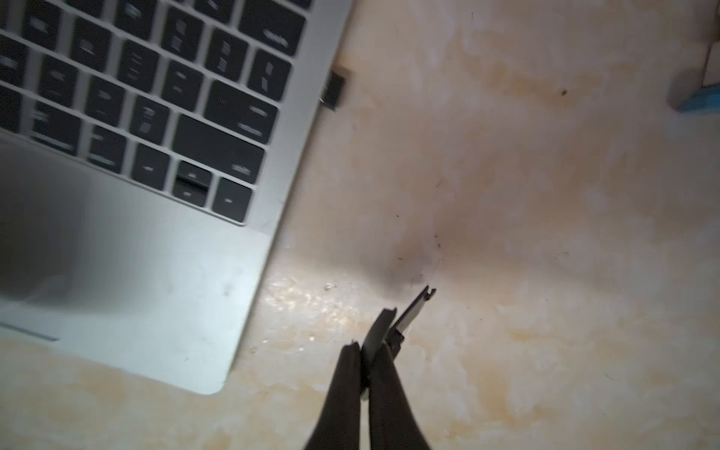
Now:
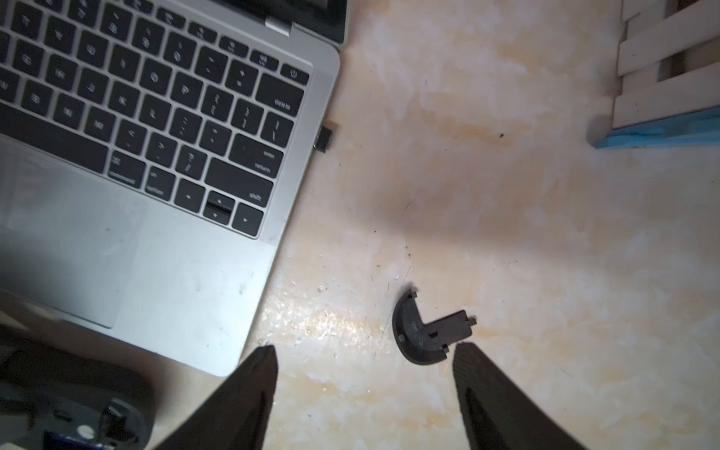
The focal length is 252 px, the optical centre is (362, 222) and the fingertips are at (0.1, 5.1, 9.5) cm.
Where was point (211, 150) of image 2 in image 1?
[176, 103]
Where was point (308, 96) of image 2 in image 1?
[312, 27]
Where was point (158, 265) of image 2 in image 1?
[112, 260]
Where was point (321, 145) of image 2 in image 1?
[330, 99]
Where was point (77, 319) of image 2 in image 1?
[10, 330]
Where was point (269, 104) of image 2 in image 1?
[256, 37]
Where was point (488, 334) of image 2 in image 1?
[526, 337]
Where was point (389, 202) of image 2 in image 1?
[417, 179]
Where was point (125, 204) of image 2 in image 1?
[59, 177]
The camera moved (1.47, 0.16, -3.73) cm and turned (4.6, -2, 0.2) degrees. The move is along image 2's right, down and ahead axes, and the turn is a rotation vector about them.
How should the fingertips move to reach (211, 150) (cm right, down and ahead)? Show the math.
Match in image 1: (176, 103)
Lens distortion: small
Without the rotation = (176, 103) rotated by (-4.6, 2, -0.2) degrees = (195, 130)
Shift in y = 130 − 150 = -20 px
Pixels from centre = 130 − 222 = -92 px
Depth = (focal length × move down − pixels from centre × move ahead) ÷ shift = (252 × 0.16 − (-92) × (-3.73)) ÷ (-20) = (40.32 − 343.16) ÷ (-20) = -302.84 ÷ (-20) = 15.1 cm
Right of the camera ≈ -9.0 cm
Down from the camera ≈ -4.0 cm
Offset = (right, down, depth) − fingertips = (-9.0, -4.0, 15.1) − (0.1, 5.1, 9.5) = (-9.1, -9.1, 5.6) cm
Would closing now pinch that exact spot? no
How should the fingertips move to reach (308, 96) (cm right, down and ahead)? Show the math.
Match in image 1: (312, 27)
Lens distortion: small
Without the rotation = (312, 27) rotated by (-4.6, 2, -0.2) degrees = (323, 59)
Shift in y = 59 − 96 = -37 px
Pixels from centre = 59 − 222 = -163 px
Depth = (focal length × move down − pixels from centre × move ahead) ÷ shift = (252 × 0.16 − (-163) × (-3.73)) ÷ (-37) = (40.32 − 607.99) ÷ (-37) = -567.67 ÷ (-37) = 15.3 cm
Right of the camera ≈ -3.3 cm
Down from the camera ≈ -7.1 cm
Offset = (right, down, depth) − fingertips = (-3.3, -7.1, 15.3) − (0.1, 5.1, 9.5) = (-3.4, -12.2, 5.8) cm
Would closing now pinch that exact spot? no
